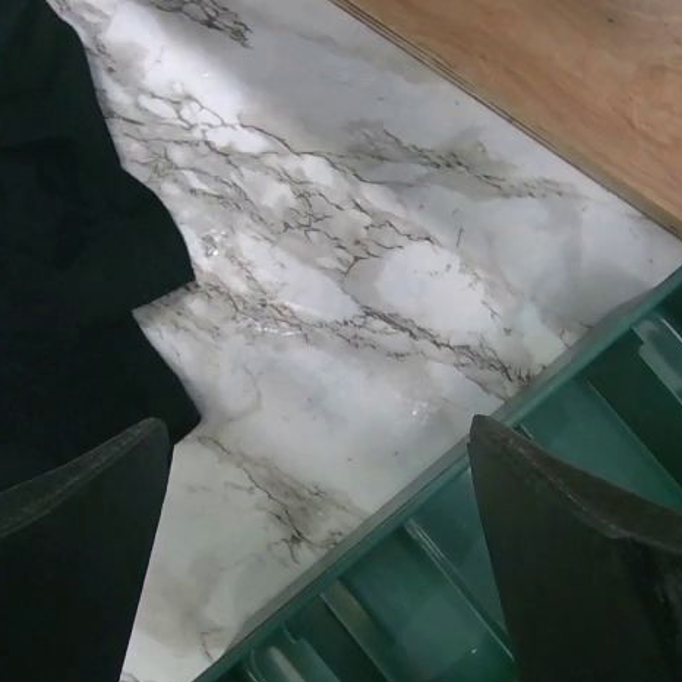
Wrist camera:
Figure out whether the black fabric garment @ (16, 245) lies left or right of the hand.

Left

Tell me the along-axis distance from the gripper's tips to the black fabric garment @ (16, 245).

15.7 centimeters

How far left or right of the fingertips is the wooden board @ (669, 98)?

Right 18.3 centimeters

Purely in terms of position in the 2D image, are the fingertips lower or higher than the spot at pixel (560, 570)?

Higher

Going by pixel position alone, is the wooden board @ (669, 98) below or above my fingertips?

Above

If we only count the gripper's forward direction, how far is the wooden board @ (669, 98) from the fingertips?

21.7 centimeters

